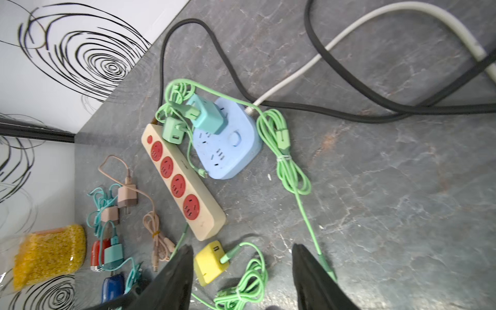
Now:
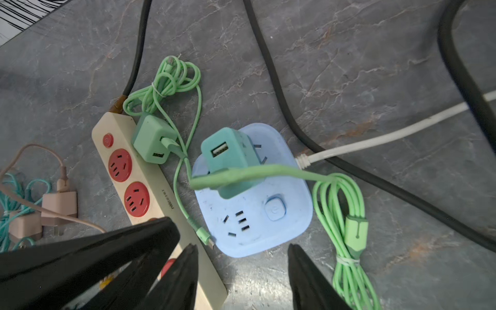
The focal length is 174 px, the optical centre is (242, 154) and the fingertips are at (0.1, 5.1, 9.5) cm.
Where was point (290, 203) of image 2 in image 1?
[242, 132]
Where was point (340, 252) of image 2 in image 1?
[276, 154]
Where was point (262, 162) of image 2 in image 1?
[225, 116]
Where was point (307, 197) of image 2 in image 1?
[250, 125]
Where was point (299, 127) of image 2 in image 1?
[249, 94]
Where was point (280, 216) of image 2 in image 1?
[237, 141]
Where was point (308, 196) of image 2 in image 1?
[250, 125]
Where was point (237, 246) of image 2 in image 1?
[219, 170]
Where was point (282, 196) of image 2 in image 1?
[237, 130]
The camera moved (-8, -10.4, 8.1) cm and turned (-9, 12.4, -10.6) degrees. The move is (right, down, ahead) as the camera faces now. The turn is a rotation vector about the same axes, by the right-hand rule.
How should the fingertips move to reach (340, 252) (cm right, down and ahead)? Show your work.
Same point in image 1: (276, 154)
Lens distortion: small
Without the rotation = (276, 154) rotated by (9, -12.4, 10.6) degrees = (240, 130)
Parallax in y = 130 - 252 = -122 px
Pixels from centre = 130 - 154 = -24 px
Depth = (focal length * move down - pixels from centre * move ahead) / parallax = (174 * (-10.4) - (-24) * 8.1) / (-122) = (-1809.6 - (-194.4)) / (-122) = -1615.2 / (-122) = 13.2 cm
Right of the camera: about 7.4 cm
Down from the camera: about 6.9 cm
Offset = (right, down, depth) - fingertips = (7.4, 6.9, 13.2) - (0.1, 5.1, 9.5) = (7.3, 1.8, 3.7) cm
If I closed now, would that point be between the fingertips? no
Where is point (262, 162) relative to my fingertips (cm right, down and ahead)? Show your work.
Same point in image 1: (225, 116)
Lens distortion: small
Without the rotation = (225, 116) rotated by (9, -12.4, 10.6) degrees = (195, 77)
Parallax in y = 77 - 162 = -85 px
Pixels from centre = 77 - 154 = -77 px
Depth = (focal length * move down - pixels from centre * move ahead) / parallax = (174 * (-10.4) - (-77) * 8.1) / (-85) = (-1809.6 - (-623.7)) / (-85) = -1185.9 / (-85) = 14.0 cm
Right of the camera = (x - centre x) * depth / focal length = (262 - 242) * 14.0 / 174 = 1.6 cm
Down from the camera = (y - centre y) * depth / focal length = (162 - 154) * 14.0 / 174 = 0.6 cm
Offset = (right, down, depth) - fingertips = (1.6, 0.6, 14.0) - (0.1, 5.1, 9.5) = (1.5, -4.5, 4.5) cm
If I closed now, would that point be between the fingertips? no
